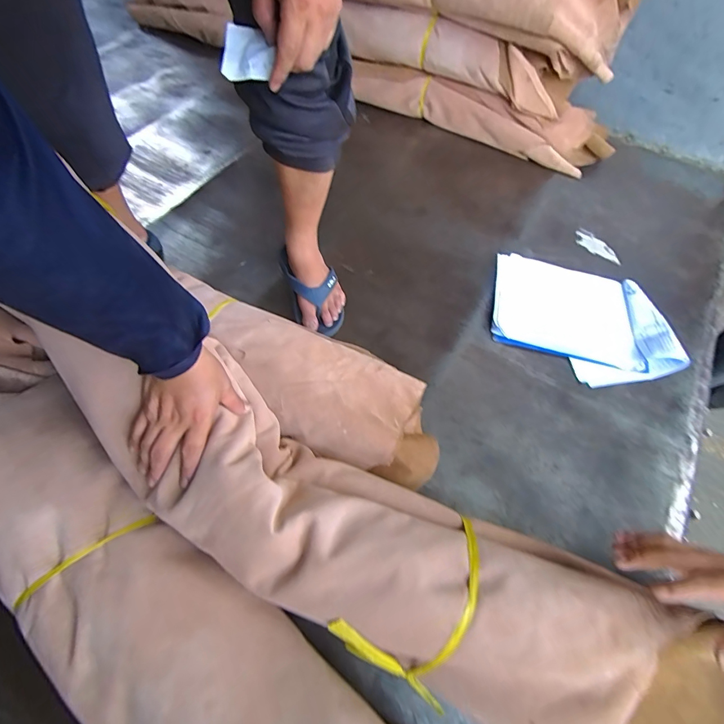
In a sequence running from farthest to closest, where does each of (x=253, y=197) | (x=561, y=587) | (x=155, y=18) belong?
(x=155, y=18) > (x=253, y=197) > (x=561, y=587)

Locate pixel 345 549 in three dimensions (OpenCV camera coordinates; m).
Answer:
(-0.018, 0.200, 0.392)

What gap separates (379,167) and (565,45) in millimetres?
485

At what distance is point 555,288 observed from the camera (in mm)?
796

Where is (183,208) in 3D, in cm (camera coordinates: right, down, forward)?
(-44.0, -37.9, 91.1)

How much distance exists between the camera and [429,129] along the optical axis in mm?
1076

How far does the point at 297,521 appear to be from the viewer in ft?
1.297

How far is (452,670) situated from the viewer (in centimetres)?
40.4

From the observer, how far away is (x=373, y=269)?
833 millimetres

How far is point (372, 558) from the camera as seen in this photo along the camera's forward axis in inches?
15.48

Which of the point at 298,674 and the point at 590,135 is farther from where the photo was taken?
the point at 590,135

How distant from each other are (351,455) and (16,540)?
0.393 metres

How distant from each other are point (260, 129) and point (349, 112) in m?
0.128

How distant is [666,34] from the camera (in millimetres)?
856

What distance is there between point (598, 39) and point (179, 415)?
1.187 m

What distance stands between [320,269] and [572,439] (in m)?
0.568

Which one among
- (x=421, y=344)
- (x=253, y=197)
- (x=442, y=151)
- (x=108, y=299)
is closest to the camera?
(x=108, y=299)

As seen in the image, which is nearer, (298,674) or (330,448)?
(298,674)

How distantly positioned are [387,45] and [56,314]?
115.7cm

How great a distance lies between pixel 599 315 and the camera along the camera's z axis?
0.770 meters

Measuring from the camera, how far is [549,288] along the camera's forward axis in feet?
2.602

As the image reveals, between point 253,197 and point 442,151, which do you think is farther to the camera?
point 442,151

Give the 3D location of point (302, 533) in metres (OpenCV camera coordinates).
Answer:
(-0.064, 0.184, 0.396)
